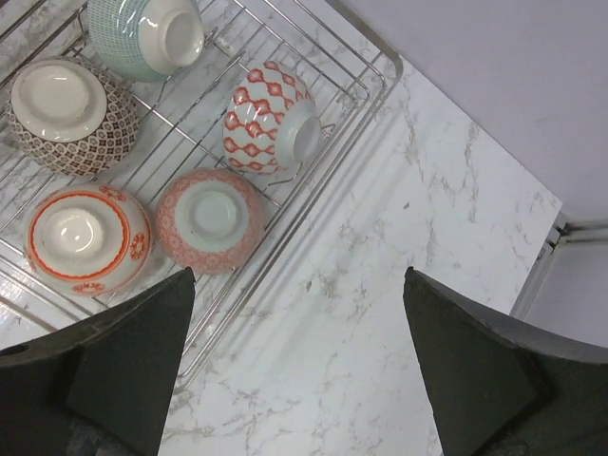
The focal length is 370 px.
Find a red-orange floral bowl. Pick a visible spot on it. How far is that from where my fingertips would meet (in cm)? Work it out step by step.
Where the fingertips would meet: at (297, 280), depth ≈ 14.9 cm
Red-orange floral bowl: at (87, 244), depth ≈ 31.7 cm
Ahead = object depth − fingertip depth = 31.7 − 14.9 = 16.8 cm
Right of the fingertips ≈ -18.3 cm
Down from the fingertips ≈ -0.7 cm
Distance = √(ahead² + right² + down²) = √(16.8² + (-18.3)² + (-0.7)²) = 24.9 cm
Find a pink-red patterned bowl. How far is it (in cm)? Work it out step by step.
Pixel: (210, 213)
Opposite edges: (157, 221), (263, 221)
Apparent span = 263 − 157 = 106 px
Real span ≈ 10.3 cm
Distance from the camera = focal length × real span / apparent span = 370 × 10.3 / 106 = 36.0 cm
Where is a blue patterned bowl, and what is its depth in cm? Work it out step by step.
Pixel: (144, 38)
Opposite edges: (92, 41), (203, 41)
Apparent span = 203 − 92 = 111 px
Real span ≈ 9.6 cm
Distance from the camera = focal length × real span / apparent span = 370 × 9.6 / 111 = 32.0 cm
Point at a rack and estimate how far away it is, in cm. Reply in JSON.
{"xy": [182, 109], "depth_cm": 43.3}
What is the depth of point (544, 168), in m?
0.548
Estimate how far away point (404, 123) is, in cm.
51.6
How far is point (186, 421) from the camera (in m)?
0.404
